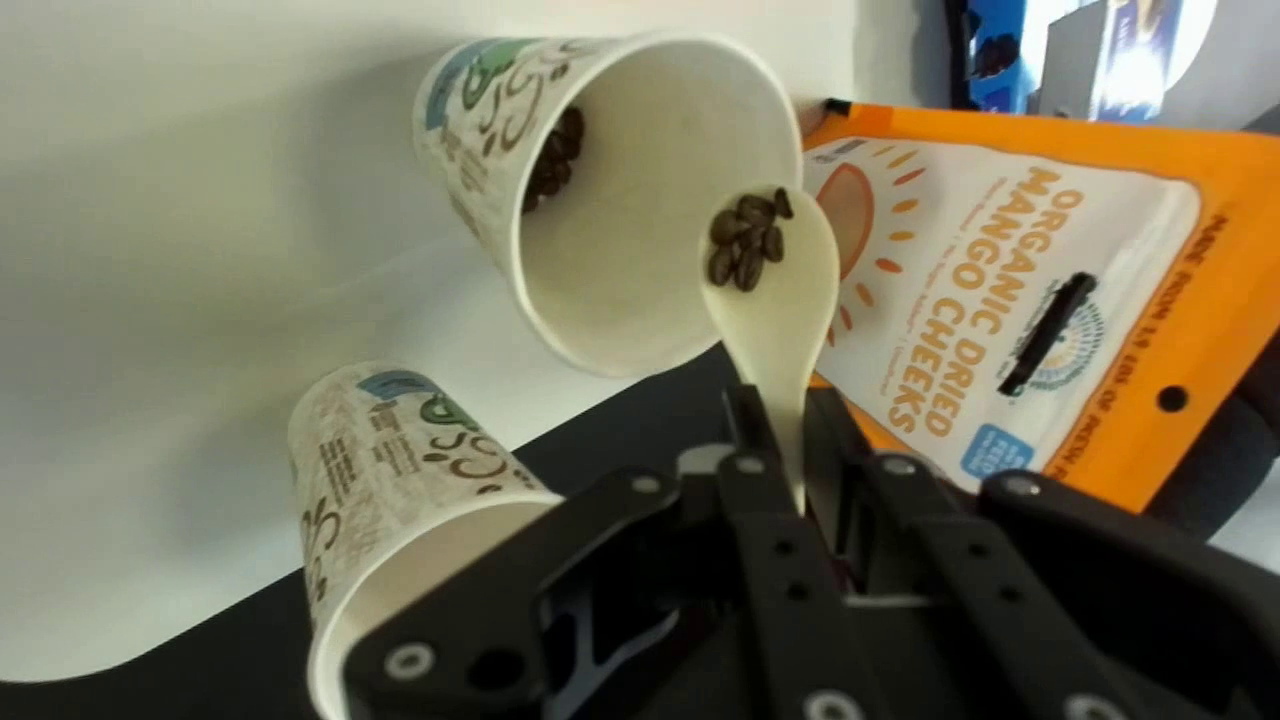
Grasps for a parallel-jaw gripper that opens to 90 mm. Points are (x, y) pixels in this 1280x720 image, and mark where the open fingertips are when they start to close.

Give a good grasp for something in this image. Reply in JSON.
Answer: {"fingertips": [[254, 547], [534, 439]]}

